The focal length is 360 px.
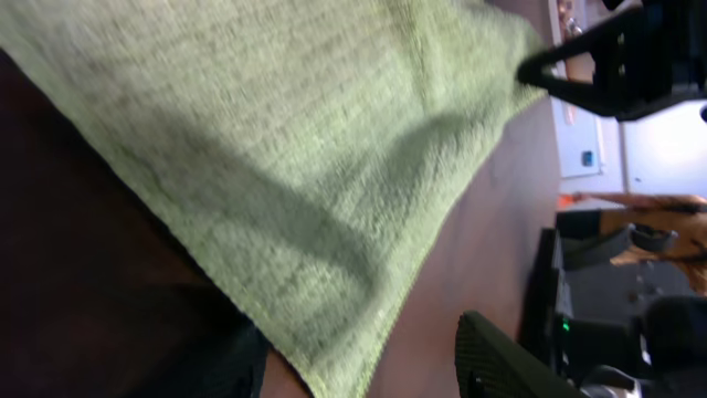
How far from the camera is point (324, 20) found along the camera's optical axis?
0.427 feet

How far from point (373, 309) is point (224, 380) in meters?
0.073

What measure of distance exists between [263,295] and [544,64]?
25.6 centimetres

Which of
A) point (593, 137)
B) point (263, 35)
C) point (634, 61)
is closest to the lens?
point (263, 35)

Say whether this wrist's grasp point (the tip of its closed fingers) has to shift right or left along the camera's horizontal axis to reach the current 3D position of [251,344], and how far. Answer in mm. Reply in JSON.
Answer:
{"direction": "left", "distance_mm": 25}

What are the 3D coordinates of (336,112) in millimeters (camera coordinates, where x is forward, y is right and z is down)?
(132, -7, -32)

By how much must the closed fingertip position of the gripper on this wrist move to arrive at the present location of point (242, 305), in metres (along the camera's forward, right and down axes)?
(-0.002, -0.029, -0.006)

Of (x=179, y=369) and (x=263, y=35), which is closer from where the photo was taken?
(x=179, y=369)

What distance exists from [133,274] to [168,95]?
0.040m

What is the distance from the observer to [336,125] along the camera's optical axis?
13.1 cm

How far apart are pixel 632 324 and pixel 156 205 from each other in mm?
428

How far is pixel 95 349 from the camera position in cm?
6.8

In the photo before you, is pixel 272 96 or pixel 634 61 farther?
pixel 634 61

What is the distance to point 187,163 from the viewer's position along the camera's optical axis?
8.4 cm

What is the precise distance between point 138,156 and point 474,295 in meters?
0.237

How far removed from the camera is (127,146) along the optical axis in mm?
74

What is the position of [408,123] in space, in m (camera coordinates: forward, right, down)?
(0.180, 0.026, -0.038)

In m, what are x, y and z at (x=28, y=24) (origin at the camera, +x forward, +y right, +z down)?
(0.063, -0.058, -0.031)

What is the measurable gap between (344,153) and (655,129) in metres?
3.550

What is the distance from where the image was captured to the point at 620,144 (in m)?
2.903

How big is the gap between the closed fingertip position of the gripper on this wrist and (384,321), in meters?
0.055

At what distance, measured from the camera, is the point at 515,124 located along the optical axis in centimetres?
42.4

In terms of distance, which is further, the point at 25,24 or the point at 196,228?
the point at 196,228

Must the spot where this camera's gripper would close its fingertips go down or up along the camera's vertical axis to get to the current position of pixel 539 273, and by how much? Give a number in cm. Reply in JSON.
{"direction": "down", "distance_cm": 6.0}

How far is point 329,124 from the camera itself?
0.421ft

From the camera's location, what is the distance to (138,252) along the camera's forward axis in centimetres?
7.5

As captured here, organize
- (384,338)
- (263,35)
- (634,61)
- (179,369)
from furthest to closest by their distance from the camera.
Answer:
1. (634,61)
2. (384,338)
3. (263,35)
4. (179,369)
